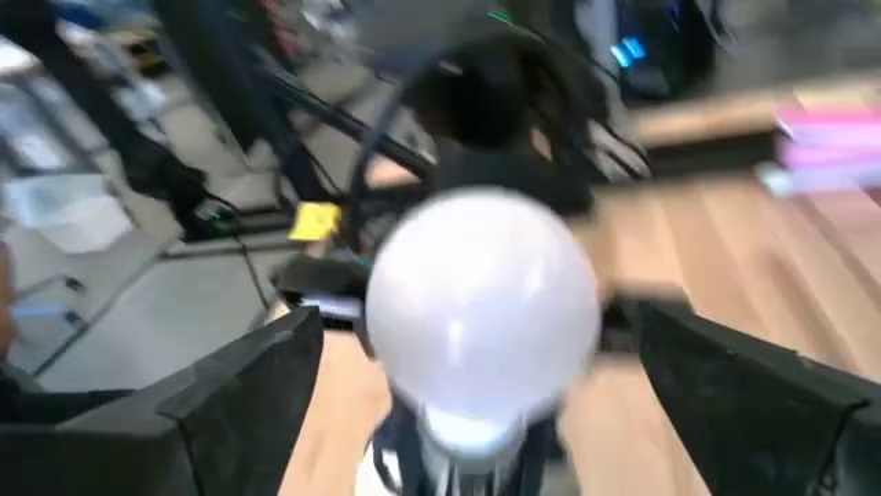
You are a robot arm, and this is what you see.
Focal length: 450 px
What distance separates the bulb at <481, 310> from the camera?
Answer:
10 cm
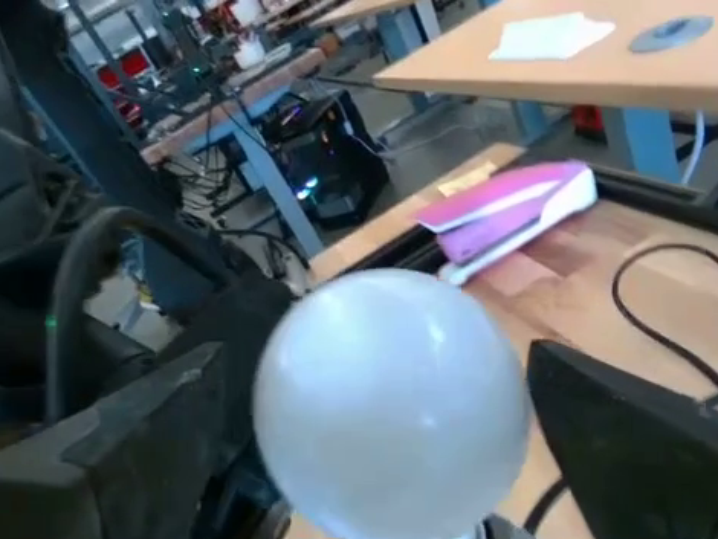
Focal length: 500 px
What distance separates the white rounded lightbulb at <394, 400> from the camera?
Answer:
9 cm
